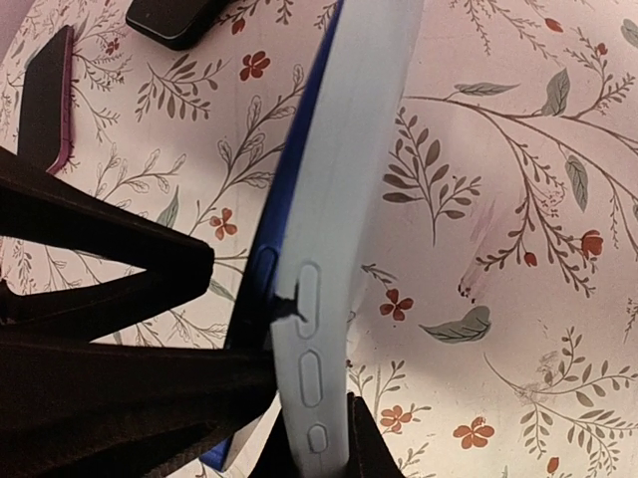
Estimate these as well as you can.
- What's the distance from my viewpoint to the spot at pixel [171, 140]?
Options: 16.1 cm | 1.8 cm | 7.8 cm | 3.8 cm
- 16.1 cm
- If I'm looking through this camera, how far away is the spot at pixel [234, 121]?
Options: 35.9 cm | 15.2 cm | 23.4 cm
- 15.2 cm
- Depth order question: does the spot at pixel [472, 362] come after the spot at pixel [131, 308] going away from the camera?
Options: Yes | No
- Yes
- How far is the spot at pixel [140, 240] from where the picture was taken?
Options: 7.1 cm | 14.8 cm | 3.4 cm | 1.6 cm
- 7.1 cm
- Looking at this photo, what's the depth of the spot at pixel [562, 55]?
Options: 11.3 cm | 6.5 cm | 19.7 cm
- 11.3 cm
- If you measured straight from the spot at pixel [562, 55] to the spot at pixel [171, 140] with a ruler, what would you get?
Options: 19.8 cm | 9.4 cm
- 19.8 cm
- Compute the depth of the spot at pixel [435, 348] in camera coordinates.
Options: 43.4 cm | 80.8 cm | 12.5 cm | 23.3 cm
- 12.5 cm
